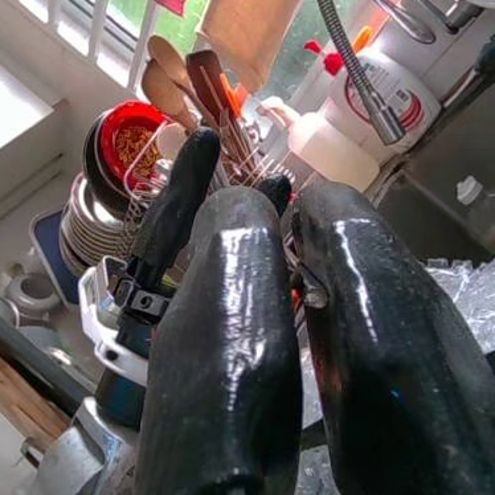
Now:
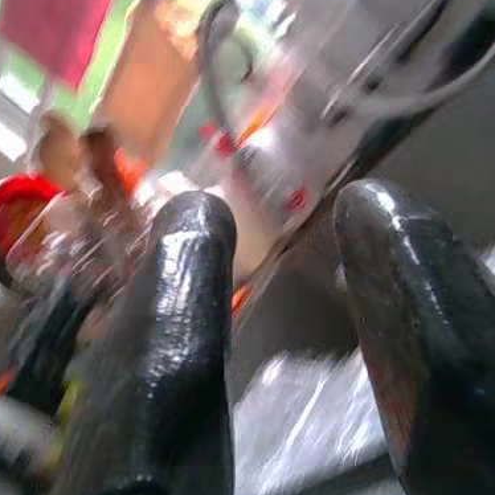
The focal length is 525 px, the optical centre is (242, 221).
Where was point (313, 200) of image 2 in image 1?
[429, 115]
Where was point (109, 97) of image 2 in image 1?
[213, 16]
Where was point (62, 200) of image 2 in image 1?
[170, 126]
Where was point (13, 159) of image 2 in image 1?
[124, 85]
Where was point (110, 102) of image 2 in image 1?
[214, 21]
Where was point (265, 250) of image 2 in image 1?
[374, 173]
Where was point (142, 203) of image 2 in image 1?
[247, 126]
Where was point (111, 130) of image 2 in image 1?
[216, 51]
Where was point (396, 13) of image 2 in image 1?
out of view
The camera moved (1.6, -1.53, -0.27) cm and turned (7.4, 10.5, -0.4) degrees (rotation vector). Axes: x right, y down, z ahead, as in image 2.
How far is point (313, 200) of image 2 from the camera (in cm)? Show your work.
In image 1: (429, 115)
Lens distortion: small
Corrected for the turn = (429, 115) rotated by (-7.4, -10.5, 0.4) degrees = (324, 188)
Shift in y = 188 - 200 = -12 px
Pixels from centre = 188 - 221 = -33 px
Depth = (focal length * move down - pixels from centre * move ahead) / shift = (525 * (-1.53) - (-33) * (-0.27)) / (-12) = (-803.25 - 8.91) / (-12) = -812.16 / (-12) = 67.7 cm
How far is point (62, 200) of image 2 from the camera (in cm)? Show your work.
In image 1: (170, 126)
Lens distortion: small
Corrected for the turn = (170, 126) rotated by (-7.4, -10.5, 0.4) degrees = (71, 192)
Shift in x = 71 - 62 = 9 px, too small to triangulate
Estimated depth: about 84.0 cm
